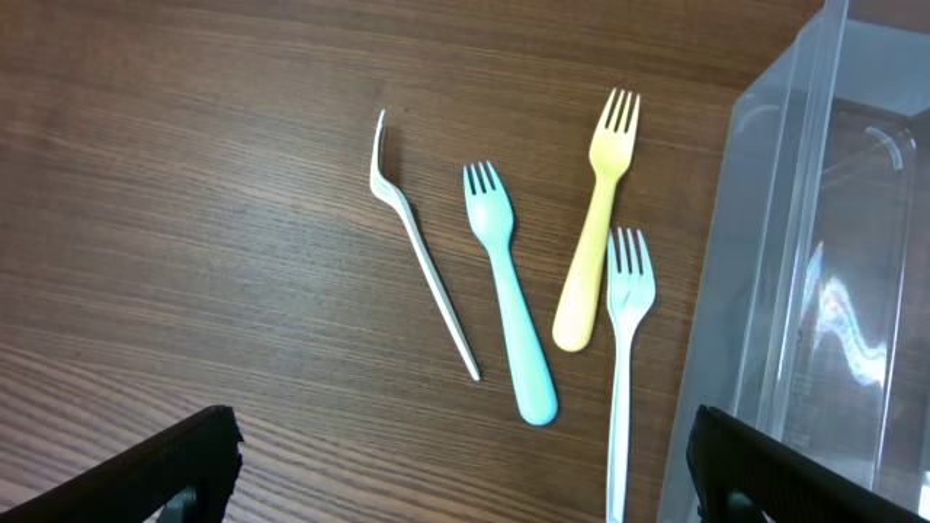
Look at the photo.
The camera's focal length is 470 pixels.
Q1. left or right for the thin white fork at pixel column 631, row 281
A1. right

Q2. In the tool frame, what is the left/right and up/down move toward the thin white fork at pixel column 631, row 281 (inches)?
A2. right 3.7 inches, then down 2.1 inches

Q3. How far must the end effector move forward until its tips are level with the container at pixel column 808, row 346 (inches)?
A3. around 5.9 inches

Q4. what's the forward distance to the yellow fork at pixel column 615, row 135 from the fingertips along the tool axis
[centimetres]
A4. around 22.1 centimetres

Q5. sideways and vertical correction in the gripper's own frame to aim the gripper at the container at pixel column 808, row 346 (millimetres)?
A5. right 198 millimetres, then down 89 millimetres

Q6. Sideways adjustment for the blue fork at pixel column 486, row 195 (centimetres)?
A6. right 1.2 centimetres

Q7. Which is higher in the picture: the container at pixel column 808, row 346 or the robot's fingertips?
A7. the container at pixel column 808, row 346

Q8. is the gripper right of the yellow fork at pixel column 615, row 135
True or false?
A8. false

